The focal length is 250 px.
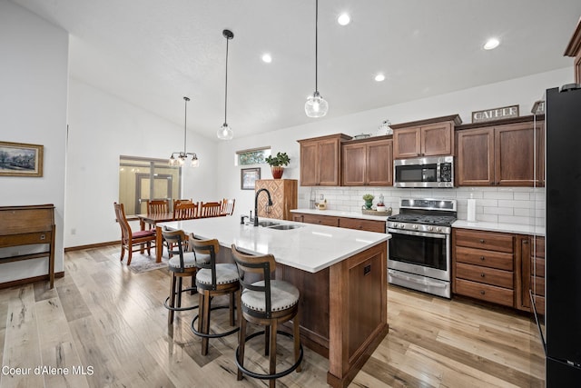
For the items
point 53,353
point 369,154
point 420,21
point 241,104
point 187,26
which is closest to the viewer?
point 53,353

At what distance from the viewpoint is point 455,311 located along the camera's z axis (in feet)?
9.05

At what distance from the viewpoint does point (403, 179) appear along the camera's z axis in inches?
144

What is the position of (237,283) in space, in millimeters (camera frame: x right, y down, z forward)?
(-437, 739, 2045)

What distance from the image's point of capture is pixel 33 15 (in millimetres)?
3496

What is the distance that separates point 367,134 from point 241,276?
3.38 meters

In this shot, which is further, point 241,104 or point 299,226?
point 241,104

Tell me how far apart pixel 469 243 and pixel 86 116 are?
725 centimetres

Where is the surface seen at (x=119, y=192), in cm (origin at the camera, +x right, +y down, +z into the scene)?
(-405, -4, 588)

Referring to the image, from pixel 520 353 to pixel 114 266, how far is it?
5.33 metres

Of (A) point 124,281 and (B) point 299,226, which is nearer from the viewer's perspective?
(B) point 299,226

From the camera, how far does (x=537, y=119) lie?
1709mm

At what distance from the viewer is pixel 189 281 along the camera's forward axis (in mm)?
3387

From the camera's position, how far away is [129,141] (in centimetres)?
598

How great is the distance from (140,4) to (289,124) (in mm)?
3211

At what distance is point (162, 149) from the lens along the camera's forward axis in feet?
21.6

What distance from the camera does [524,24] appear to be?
93.7 inches

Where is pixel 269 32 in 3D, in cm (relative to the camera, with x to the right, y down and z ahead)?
(-26, -200, 309)

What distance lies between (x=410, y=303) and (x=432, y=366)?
1124 mm

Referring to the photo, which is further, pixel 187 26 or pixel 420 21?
pixel 187 26

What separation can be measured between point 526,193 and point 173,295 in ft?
13.8

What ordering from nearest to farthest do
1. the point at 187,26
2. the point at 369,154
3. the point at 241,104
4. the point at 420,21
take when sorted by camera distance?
the point at 420,21, the point at 187,26, the point at 369,154, the point at 241,104

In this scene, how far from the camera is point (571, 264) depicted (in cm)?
116
